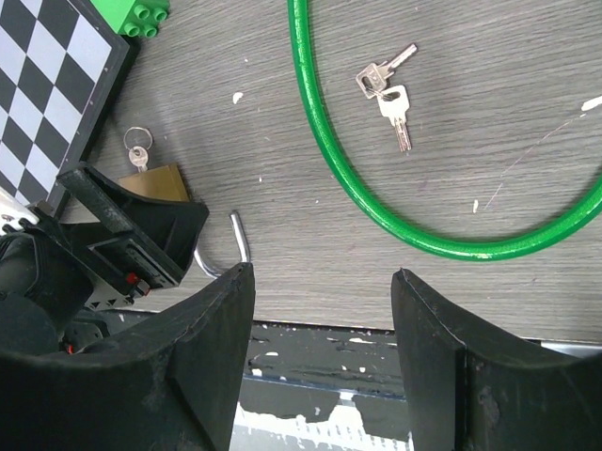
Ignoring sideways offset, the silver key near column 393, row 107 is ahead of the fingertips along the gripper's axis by 13.5cm.
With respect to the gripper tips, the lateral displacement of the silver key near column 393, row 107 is 4.2cm to the right.
